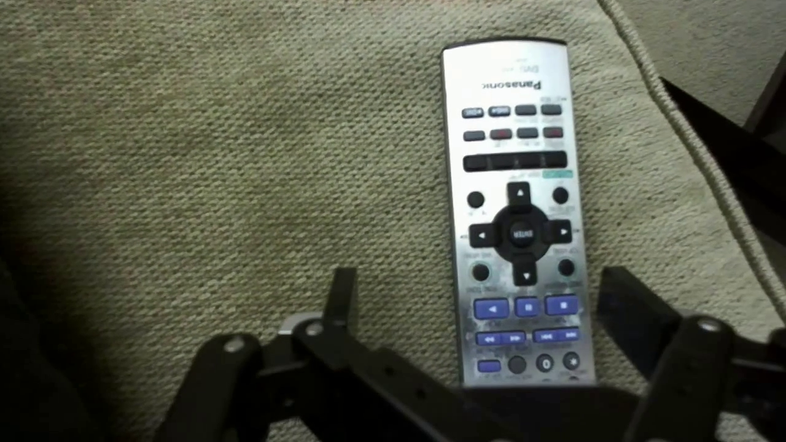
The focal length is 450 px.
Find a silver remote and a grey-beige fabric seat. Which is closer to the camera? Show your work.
Silver remote: at (519, 259), depth ≈ 16.6 cm
Grey-beige fabric seat: at (222, 166), depth ≈ 18.8 cm
Comparison: 16.6 < 18.8
Answer: silver remote
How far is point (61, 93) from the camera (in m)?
0.189
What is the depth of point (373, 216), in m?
0.186
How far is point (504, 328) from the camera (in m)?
0.166
